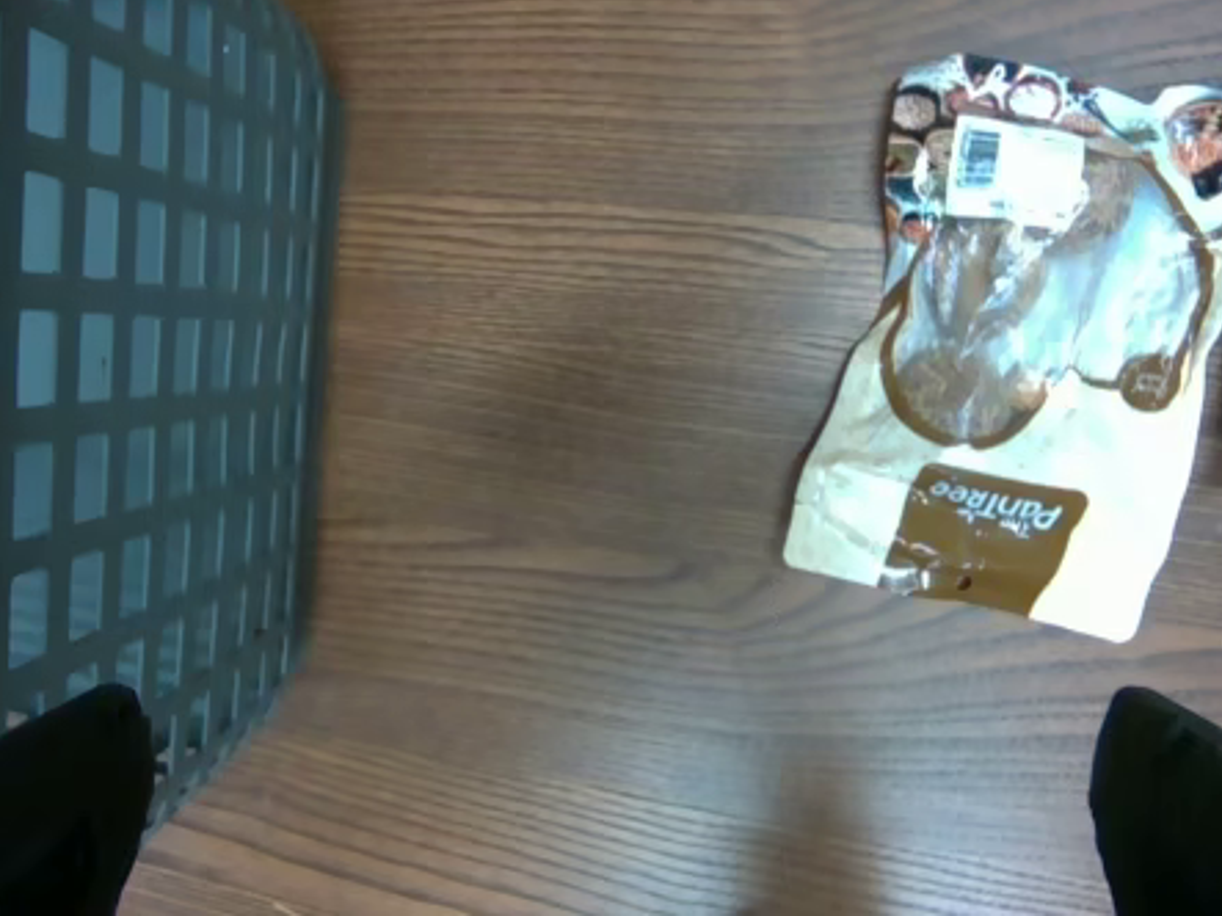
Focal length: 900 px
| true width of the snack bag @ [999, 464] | 12.8cm |
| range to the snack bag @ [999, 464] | 37.0cm |
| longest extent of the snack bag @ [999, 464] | 21.8cm |
